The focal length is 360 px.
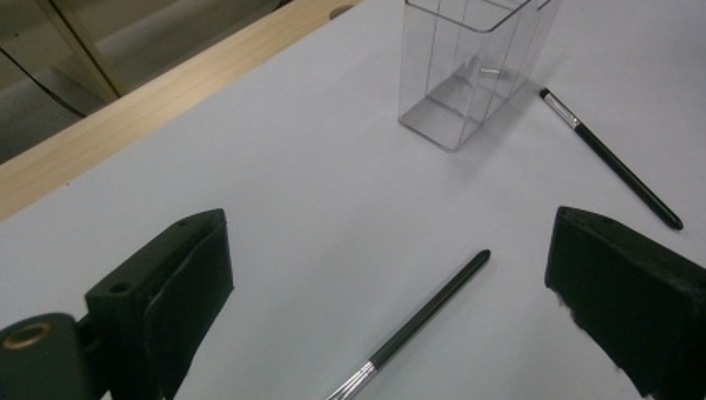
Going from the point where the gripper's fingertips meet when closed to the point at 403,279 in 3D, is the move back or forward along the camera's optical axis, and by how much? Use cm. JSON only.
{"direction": "forward", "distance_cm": 11.1}

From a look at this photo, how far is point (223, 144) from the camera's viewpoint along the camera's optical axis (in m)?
0.298

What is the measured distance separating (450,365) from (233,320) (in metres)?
0.126

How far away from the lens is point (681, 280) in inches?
2.42

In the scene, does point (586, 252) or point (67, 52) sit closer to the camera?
point (586, 252)

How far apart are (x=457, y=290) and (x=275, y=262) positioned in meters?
0.115

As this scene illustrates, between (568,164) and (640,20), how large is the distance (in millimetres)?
240

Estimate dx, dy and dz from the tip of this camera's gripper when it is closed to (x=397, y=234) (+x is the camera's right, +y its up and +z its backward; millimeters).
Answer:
(20, -15, -130)

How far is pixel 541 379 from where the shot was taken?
0.621 ft

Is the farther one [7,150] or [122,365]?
[7,150]

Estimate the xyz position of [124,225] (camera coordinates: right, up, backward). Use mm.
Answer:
(-162, -18, -254)

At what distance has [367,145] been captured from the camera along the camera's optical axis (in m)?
0.292

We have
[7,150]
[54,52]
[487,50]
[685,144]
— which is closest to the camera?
[487,50]

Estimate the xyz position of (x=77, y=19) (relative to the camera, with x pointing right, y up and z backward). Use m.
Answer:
(-0.847, 0.556, -1.100)

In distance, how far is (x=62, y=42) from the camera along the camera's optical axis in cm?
109.5

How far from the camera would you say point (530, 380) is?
7.45 inches

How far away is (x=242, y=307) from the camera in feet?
0.715

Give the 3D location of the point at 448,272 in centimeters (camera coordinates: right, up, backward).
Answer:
(6.0, -4.5, -22.7)

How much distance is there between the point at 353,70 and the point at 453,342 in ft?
0.847

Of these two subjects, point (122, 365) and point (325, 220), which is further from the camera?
point (325, 220)

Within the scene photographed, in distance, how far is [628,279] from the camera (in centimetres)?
6.9

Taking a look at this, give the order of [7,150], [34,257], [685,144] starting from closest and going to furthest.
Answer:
[34,257], [685,144], [7,150]

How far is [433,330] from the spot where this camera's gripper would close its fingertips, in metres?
0.120

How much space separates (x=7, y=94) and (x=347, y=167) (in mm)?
1763

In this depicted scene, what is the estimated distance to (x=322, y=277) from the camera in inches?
8.96

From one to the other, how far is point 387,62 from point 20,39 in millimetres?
1217

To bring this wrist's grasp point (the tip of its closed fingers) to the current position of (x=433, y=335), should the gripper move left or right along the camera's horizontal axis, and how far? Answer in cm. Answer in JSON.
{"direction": "right", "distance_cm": 3.6}
